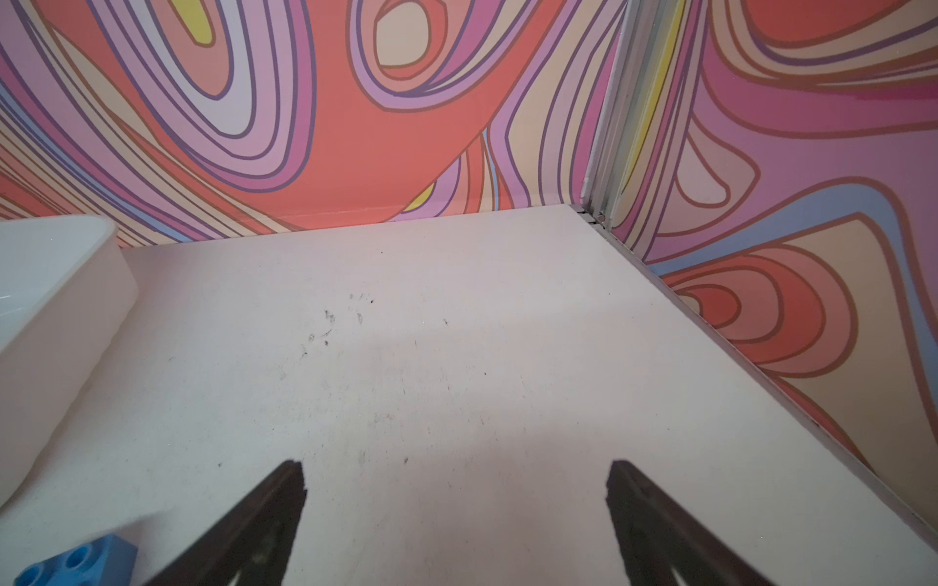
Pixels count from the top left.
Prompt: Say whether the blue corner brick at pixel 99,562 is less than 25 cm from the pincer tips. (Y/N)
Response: Y

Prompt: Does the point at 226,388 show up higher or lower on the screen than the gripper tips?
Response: higher

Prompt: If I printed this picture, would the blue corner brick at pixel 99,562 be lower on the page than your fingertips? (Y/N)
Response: Y

